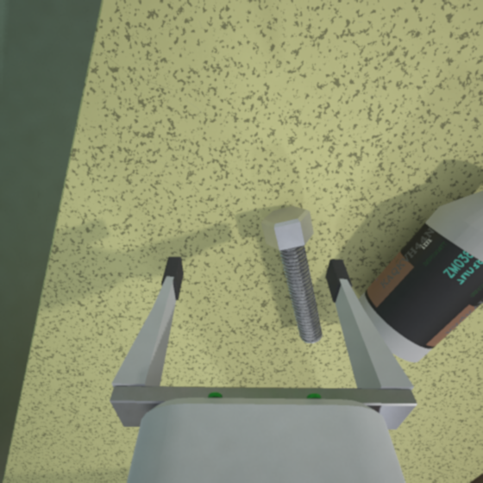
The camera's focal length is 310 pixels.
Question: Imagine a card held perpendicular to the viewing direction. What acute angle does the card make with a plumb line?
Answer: 65°

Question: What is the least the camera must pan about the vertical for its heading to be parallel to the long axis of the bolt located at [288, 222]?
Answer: 20°

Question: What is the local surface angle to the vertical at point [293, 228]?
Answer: 89°

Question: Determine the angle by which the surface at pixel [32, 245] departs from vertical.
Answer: 0°

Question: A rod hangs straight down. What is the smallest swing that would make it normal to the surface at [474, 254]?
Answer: 30°

